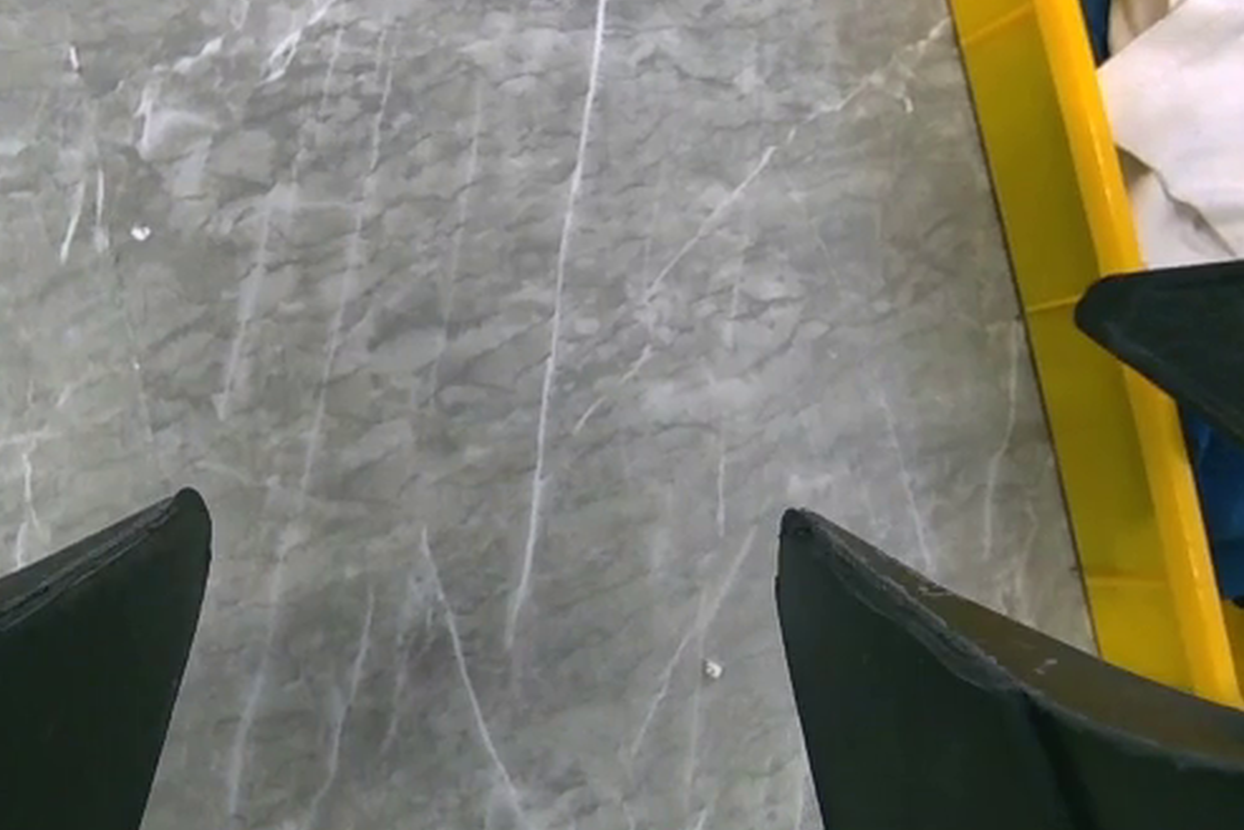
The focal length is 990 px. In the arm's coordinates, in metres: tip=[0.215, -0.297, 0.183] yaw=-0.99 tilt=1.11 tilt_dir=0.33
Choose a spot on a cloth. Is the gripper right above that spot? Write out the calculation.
Cloth: pixel (1220, 76)
Going straight down, the gripper lands at: (257, 550)
Gap right in the image ~ 0.348 m
Gap up in the image ~ 0.196 m
Image right, in the arm's axes = (cos(yaw), sin(yaw)) = (cos(-0.99), sin(-0.99)) = (0.549, -0.836)
Image up, in the arm's axes = (-sin(yaw), cos(yaw)) = (0.836, 0.549)
Move = gap right * image right + gap up * image up = 0.348 * (0.549, -0.836) + 0.196 * (0.836, 0.549) = (0.355, -0.183) m
Goal = tip + move = (0.215, -0.297) + (0.355, -0.183) = (0.570, -0.480) m
Distance to move = sqrt(0.355**2 + (-0.183)**2) = 0.399 m
Lined up (within 0.02 m)? 0.399 >= 0.02, so no
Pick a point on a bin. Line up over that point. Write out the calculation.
Bin: pixel (1164, 619)
Going straight down, the gripper lands at: (257, 550)
Gap right in the image ~ 0.363 m
Gap up in the image ~ -0.019 m
Image right, in the arm's axes = (cos(yaw), sin(yaw)) = (cos(-0.99), sin(-0.99)) = (0.549, -0.836)
Image up, in the arm's axes = (-sin(yaw), cos(yaw)) = (0.836, 0.549)
Move = gap right * image right + gap up * image up = 0.363 * (0.549, -0.836) + (-0.019) * (0.836, 0.549) = (0.183, -0.314) m
Goal = tip + move = (0.215, -0.297) + (0.183, -0.314) = (0.398, -0.611) m
Distance to move = sqrt(0.183**2 + (-0.314)**2) = 0.363 m
Already lined up (within 0.02 m)? 0.363 >= 0.02, so no
